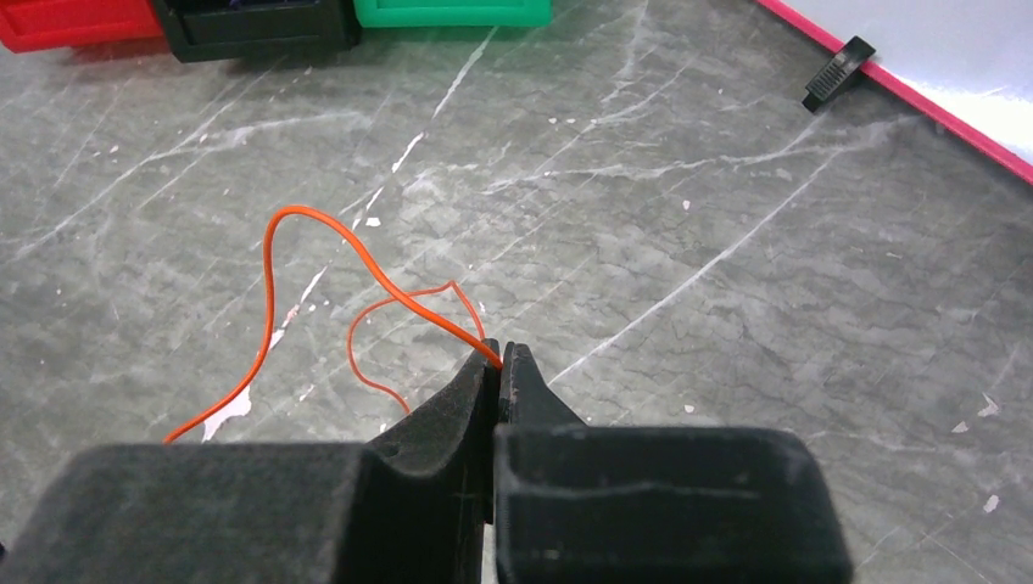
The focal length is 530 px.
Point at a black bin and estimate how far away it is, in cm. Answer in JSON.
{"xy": [217, 29], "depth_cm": 32.5}
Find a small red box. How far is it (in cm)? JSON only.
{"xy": [59, 27], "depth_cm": 35.3}
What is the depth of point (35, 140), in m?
0.372
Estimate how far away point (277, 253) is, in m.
0.314
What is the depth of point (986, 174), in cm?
26.7
